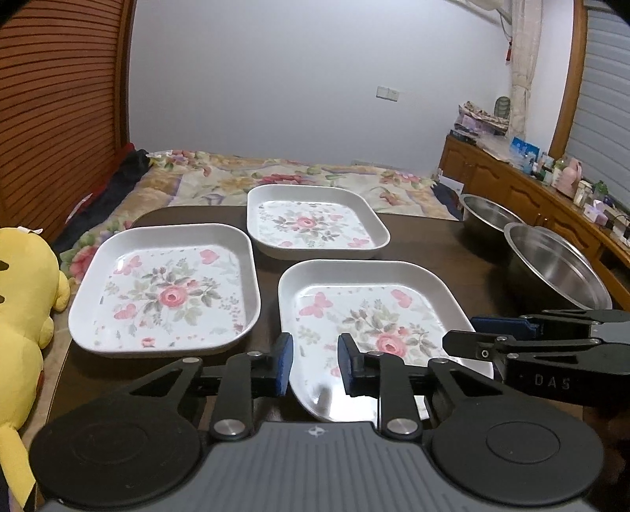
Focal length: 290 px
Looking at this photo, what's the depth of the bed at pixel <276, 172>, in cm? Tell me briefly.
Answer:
The bed at pixel <276, 172> lies at roughly 122.7 cm from the camera.
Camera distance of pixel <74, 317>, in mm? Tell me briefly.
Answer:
The camera is separated from pixel <74, 317> by 157 mm.
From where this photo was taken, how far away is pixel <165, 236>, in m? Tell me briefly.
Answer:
The range from the camera to pixel <165, 236> is 0.263 m.
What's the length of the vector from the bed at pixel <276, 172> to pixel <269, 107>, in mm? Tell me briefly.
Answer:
As the crow flies, the bed at pixel <276, 172> to pixel <269, 107> is 908 mm.
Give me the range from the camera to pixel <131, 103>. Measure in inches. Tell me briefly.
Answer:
The camera is separated from pixel <131, 103> by 59.8 in.
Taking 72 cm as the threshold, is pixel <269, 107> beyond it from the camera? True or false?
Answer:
True
